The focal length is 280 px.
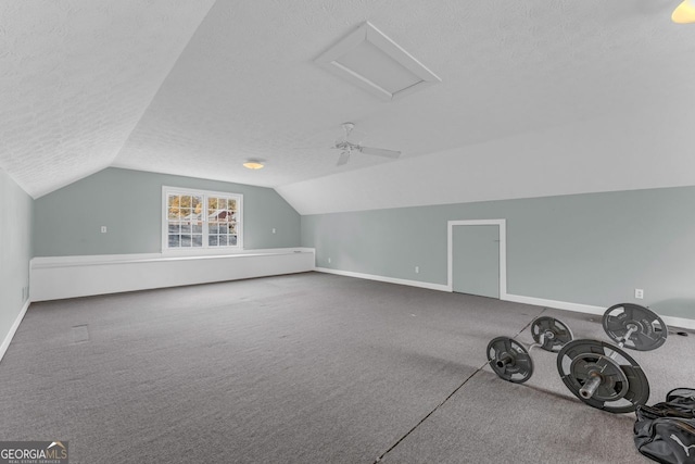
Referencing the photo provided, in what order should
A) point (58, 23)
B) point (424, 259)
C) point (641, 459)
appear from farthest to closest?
point (424, 259), point (641, 459), point (58, 23)

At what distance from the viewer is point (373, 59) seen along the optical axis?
7.22 ft

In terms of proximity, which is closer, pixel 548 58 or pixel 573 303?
pixel 548 58

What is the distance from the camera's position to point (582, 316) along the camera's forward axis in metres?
4.21

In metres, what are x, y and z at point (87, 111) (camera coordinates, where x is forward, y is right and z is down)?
(2.37, -2.18, -1.01)

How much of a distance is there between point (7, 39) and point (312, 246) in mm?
8287

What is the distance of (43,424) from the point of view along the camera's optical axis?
1.79 m

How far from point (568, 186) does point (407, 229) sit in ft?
10.5

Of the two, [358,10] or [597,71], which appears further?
[597,71]

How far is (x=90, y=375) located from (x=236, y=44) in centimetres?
296

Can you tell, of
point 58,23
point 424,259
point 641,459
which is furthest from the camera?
point 424,259

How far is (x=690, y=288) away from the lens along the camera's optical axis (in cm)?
374

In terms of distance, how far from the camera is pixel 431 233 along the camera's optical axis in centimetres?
641

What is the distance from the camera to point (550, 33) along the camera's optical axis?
1917 mm

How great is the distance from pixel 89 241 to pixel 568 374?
7871 mm

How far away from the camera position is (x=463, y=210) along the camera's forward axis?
232 inches

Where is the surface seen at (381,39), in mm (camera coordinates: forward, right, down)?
(1945, 235, -1321)

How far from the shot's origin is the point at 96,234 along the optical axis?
5.81 metres

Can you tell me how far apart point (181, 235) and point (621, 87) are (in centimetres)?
811

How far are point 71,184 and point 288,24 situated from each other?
629 centimetres

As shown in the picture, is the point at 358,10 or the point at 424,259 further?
the point at 424,259

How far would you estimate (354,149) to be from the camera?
3.82 m

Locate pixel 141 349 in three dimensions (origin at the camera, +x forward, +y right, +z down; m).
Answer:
(2.99, -2.18, 1.24)
